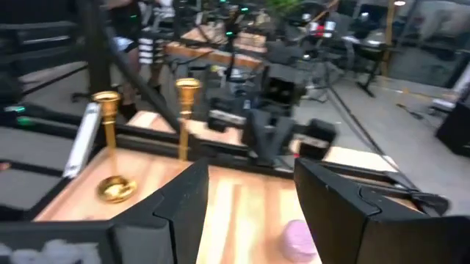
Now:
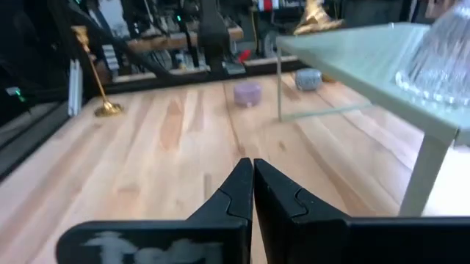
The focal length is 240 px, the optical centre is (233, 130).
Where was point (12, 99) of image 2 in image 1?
[8, 115]
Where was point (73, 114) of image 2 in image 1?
[71, 176]
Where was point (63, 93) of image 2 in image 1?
[71, 131]
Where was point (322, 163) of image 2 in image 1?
out of view
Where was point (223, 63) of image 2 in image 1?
[273, 153]
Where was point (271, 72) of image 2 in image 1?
hidden
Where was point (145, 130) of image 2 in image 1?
out of view
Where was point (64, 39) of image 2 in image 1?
[89, 77]
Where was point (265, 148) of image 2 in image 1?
out of view
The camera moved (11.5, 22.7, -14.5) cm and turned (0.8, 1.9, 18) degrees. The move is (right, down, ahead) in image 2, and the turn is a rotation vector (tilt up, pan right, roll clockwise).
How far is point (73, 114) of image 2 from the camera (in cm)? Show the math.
Same point in image 1: (71, 176)
Lens distortion: small
With the camera's turn undone = (71, 176) rotated by (-0.8, -1.9, -18) degrees = (82, 231)
Parallax in y = 231 − 114 = 117 px
Pixels from centre = 231 − 130 = 101 px
Depth = (focal length × move down − pixels from centre × move ahead) ÷ parallax = (240 × 22.7 − 101 × (-14.5)) ÷ 117 = (5448 − (-1464.5)) ÷ 117 = 6912.5 ÷ 117 = 59.1 cm
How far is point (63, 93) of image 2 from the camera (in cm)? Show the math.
Same point in image 1: (71, 131)
Lens distortion: small
With the camera's turn undone = (71, 131) rotated by (-0.8, -1.9, -18) degrees = (68, 187)
Parallax in y = 187 − 93 = 94 px
Pixels from centre = 187 − 130 = 57 px
Depth = (focal length × move down − pixels from centre × move ahead) ÷ parallax = (240 × 22.7 − 57 × (-14.5)) ÷ 94 = (5448 − (-826.5)) ÷ 94 = 6274.5 ÷ 94 = 66.8 cm
